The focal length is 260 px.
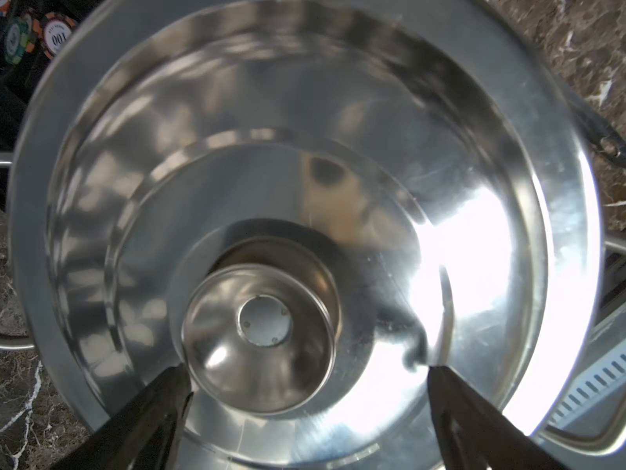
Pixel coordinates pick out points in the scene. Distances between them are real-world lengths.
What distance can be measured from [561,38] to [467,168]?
0.242 metres

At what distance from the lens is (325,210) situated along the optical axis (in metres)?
0.107

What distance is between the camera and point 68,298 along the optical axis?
0.128m

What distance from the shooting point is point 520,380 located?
115 mm

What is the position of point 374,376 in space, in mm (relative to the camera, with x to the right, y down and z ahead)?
(26, 56, 114)

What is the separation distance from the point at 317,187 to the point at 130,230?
0.290 ft

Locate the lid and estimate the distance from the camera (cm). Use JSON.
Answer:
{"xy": [344, 183], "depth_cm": 10.5}

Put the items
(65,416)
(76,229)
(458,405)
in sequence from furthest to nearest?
1. (65,416)
2. (76,229)
3. (458,405)

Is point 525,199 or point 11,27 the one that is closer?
point 525,199

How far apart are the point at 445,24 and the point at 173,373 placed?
143 mm

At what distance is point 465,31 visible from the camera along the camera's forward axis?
0.088 metres

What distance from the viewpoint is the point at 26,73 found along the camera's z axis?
0.797 feet

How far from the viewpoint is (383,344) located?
11.2 centimetres

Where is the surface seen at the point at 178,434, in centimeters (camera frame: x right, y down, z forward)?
(-4.5, 6.3, 8.9)

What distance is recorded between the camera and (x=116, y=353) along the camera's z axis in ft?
0.436

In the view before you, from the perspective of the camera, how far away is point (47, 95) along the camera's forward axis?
0.107 meters

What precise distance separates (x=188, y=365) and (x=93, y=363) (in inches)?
3.09

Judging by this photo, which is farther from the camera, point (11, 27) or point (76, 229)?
point (11, 27)
